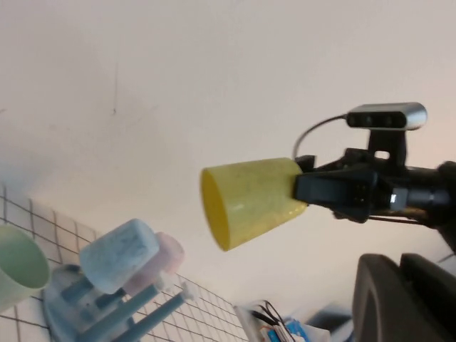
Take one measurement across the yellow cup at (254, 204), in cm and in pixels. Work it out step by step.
Actual span ≈ 6.8 cm
Edges: (248, 161), (259, 235)
Apparent span = sqrt((259 - 248)^2 + (235 - 161)^2) = 75 px
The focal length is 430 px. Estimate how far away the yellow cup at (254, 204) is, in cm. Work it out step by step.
Depth = focal length * actual span / apparent span = 430 * 6.8 / 75 = 39.0 cm
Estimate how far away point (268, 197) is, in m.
0.378
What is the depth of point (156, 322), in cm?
59.0
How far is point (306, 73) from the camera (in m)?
0.741
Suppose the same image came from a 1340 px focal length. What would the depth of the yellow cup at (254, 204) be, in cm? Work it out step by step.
Depth = focal length * actual span / apparent span = 1340 * 6.8 / 75 = 121.5 cm
